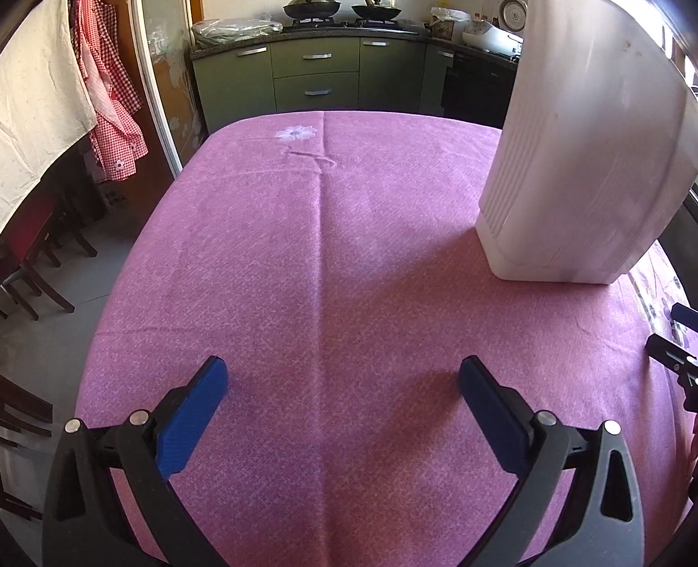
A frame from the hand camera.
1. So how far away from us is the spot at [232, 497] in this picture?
about 7.8 centimeters
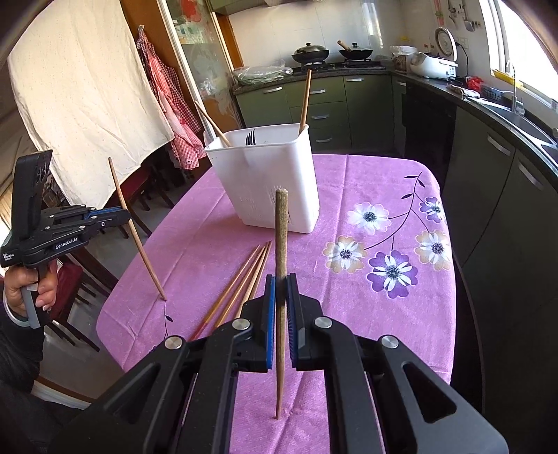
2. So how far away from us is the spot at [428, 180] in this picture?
about 34.8 centimeters
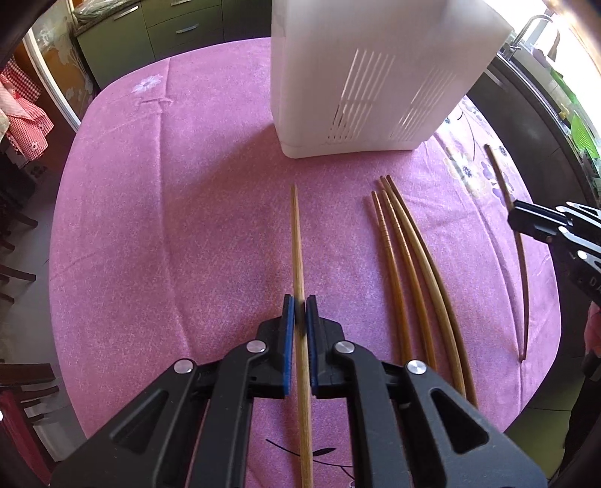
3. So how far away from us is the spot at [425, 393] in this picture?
about 5.0 centimeters
